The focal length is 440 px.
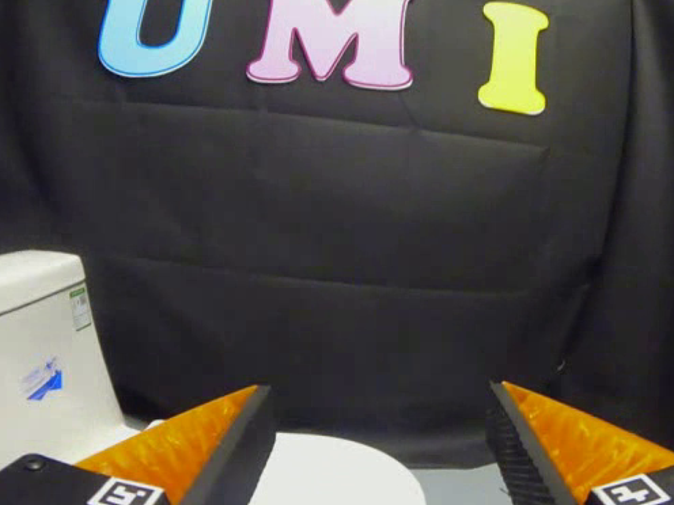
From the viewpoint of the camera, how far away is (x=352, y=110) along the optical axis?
87.3 cm

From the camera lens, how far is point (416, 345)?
103.0cm

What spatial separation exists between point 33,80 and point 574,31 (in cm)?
138.4

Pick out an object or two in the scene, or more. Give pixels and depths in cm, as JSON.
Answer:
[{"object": "black cloth wall", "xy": [349, 245], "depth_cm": 95.4}]

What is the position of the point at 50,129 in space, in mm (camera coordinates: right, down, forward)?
(-735, -316, 884)

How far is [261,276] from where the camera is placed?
0.98 m

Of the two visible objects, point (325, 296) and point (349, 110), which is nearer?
point (349, 110)

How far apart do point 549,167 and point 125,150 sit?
0.98m

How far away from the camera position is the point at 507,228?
935 millimetres

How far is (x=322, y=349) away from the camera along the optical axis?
3.404 feet

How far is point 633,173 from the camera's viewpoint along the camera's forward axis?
0.84m

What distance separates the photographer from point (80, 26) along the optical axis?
0.81 metres

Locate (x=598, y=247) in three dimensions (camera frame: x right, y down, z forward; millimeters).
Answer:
(638, 4, 942)

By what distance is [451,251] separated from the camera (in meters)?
0.95

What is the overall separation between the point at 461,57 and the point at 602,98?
1.223 feet

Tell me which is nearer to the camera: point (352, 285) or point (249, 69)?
point (249, 69)

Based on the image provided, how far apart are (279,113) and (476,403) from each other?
38.48 inches
